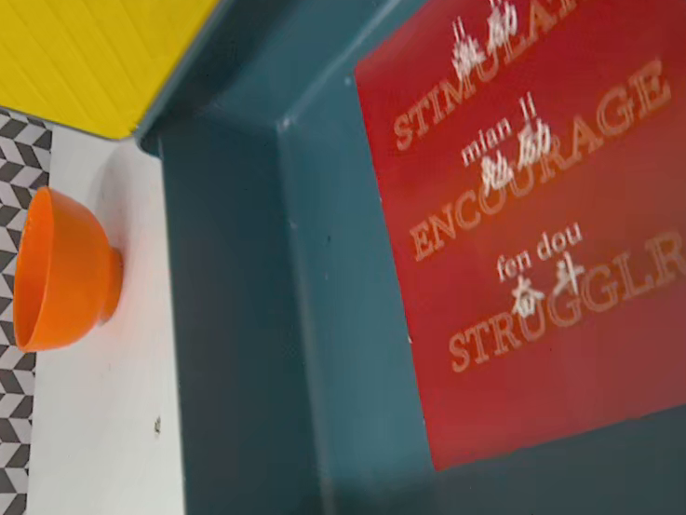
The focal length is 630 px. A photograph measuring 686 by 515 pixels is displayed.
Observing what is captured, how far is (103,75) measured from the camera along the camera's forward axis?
19.3 cm

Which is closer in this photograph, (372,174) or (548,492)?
(548,492)

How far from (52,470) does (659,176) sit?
49.4 centimetres

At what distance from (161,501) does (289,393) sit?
150mm

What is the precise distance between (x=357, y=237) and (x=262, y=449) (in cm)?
7.5

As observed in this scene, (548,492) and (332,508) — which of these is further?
(332,508)

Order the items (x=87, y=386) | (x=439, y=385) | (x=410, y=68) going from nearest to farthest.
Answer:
(x=439, y=385)
(x=410, y=68)
(x=87, y=386)

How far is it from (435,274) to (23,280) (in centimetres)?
37.9

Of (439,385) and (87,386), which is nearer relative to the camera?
(439,385)

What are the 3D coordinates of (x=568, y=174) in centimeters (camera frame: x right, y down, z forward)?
(5.4, -1.8, 17.0)

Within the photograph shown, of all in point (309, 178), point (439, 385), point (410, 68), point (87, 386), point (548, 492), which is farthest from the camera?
point (87, 386)

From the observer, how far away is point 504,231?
18.0 centimetres

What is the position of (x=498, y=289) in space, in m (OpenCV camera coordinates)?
(0.040, 0.009, 0.178)

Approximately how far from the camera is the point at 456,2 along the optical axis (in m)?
0.203

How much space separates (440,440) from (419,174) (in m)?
0.075

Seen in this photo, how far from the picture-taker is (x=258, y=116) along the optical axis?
0.253 metres

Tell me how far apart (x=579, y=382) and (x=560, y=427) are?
0.037 feet

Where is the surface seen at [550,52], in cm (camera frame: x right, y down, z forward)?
(5.1, -4.7, 17.8)

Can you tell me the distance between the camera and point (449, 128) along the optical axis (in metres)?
0.198

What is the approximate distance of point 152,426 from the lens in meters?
0.345

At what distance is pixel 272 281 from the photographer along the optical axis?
0.761ft

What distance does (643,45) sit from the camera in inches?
6.40

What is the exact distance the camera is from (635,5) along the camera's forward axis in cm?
16.5
